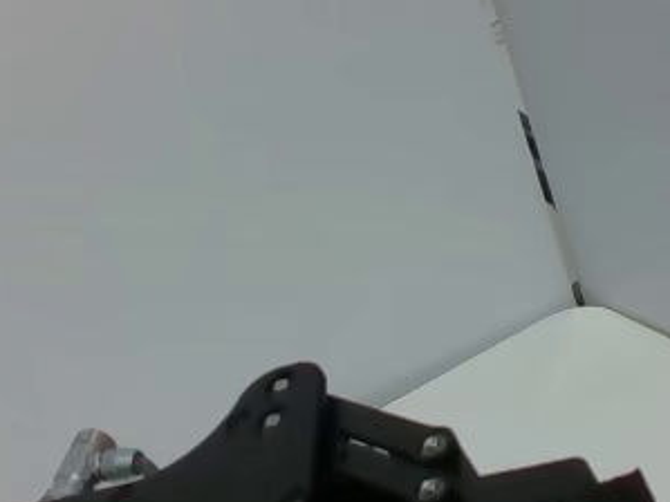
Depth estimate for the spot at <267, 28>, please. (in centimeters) It's roughly 66.8 centimeters from the lens.
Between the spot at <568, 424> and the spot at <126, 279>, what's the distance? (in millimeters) Roughly 229 millimeters.
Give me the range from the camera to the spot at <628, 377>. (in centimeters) The spot at <628, 377> sits about 67.8 centimeters away.
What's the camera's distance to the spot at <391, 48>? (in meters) Around 0.698 meters.
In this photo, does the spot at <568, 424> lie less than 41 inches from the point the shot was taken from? yes
